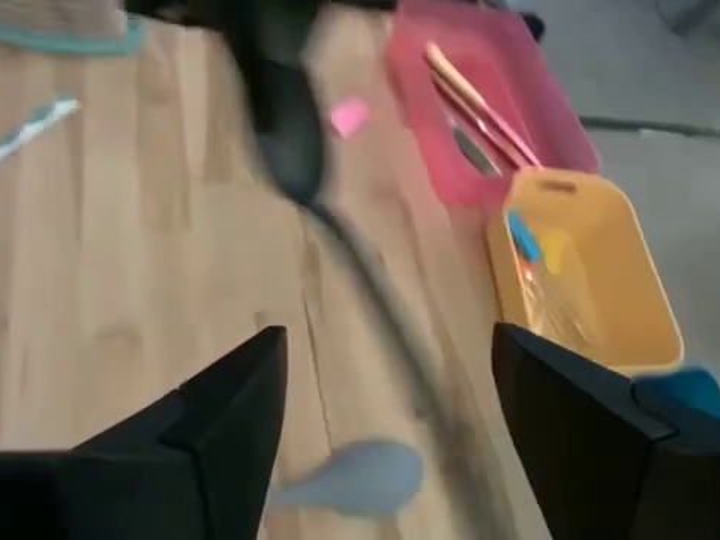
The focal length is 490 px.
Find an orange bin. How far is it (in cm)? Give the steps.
Position in the image: (587, 299)
Edge pixels: (502, 307), (649, 251)
Apparent size = √((649 - 502)² + (307 - 251)²) = 157 px
Real size ≈ 15.9 cm
Distance from the camera = focal length × real size / apparent size = 490 × 15.9 / 157 = 49.6 cm
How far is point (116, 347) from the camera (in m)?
0.367
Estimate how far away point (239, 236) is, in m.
0.441
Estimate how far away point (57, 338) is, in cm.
35.7
